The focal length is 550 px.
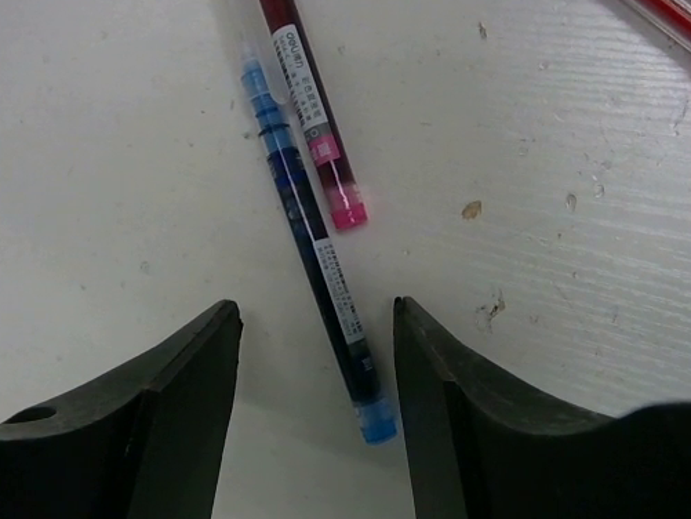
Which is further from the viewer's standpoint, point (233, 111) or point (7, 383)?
point (7, 383)

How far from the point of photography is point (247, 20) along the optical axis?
160mm

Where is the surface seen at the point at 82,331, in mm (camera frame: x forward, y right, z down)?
(188, -92, 25)

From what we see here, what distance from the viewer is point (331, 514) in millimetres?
163

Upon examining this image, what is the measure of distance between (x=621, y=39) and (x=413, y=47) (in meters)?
0.05

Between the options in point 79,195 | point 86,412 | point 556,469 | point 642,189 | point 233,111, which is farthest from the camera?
point 79,195

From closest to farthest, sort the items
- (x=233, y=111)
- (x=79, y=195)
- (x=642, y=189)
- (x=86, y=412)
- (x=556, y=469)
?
(x=556, y=469)
(x=86, y=412)
(x=642, y=189)
(x=233, y=111)
(x=79, y=195)

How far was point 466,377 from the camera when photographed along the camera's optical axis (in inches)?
3.57

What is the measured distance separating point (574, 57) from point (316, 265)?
8.5 centimetres

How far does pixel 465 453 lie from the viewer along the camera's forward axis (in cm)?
6.8

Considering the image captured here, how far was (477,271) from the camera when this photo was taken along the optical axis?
0.474ft

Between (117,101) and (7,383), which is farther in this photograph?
(7,383)

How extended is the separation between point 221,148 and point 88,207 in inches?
2.18

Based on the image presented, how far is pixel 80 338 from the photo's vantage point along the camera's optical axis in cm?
18.9

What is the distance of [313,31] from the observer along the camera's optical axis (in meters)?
0.15

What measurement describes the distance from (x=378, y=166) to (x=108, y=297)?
0.339 feet

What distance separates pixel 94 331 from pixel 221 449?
0.09 m

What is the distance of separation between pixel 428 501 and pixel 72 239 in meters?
0.15

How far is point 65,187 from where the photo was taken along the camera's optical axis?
187 mm

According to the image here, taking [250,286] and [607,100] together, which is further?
[250,286]

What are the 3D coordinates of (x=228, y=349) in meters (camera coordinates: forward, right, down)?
(0.132, -0.028, 0.022)

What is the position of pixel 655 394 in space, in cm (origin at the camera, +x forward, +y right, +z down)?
(13.3, 7.5, 3.2)

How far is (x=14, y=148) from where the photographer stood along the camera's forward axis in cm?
19.3
